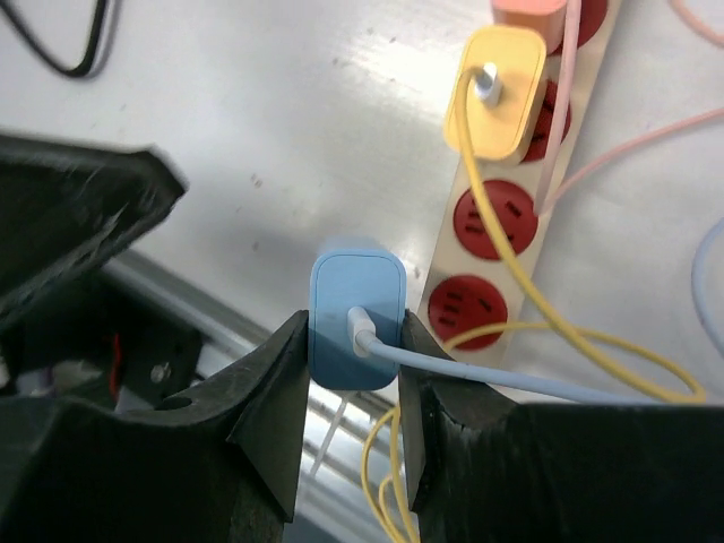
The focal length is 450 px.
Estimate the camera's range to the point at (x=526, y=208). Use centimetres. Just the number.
19.3
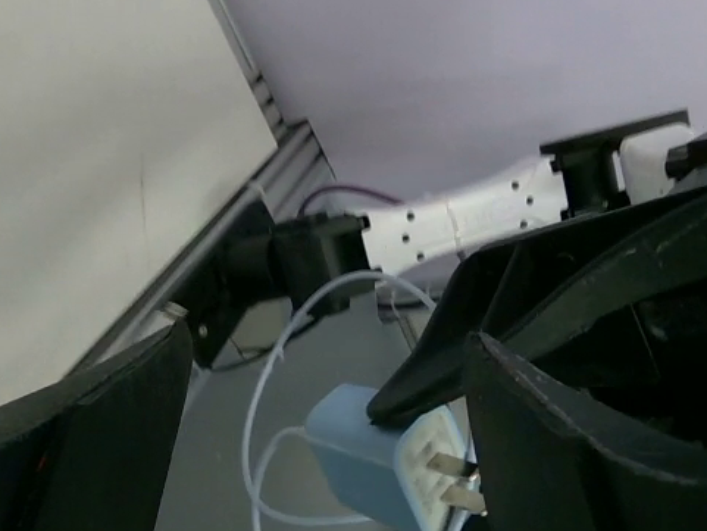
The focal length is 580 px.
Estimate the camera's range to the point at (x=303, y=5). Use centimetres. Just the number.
67.7
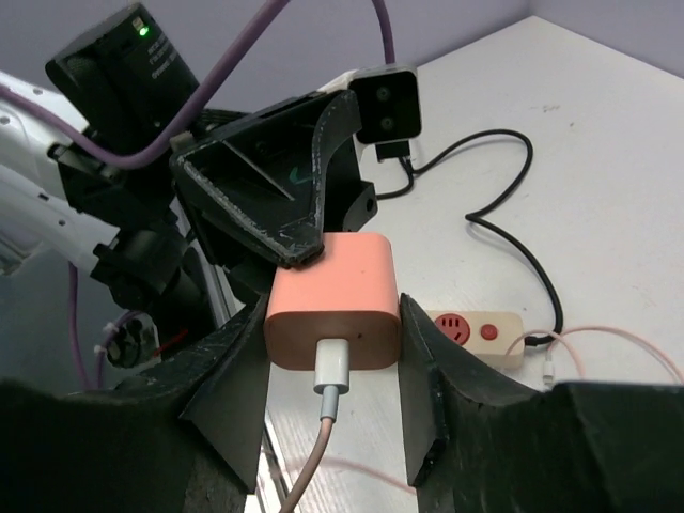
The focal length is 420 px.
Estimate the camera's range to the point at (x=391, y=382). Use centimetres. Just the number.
41.8
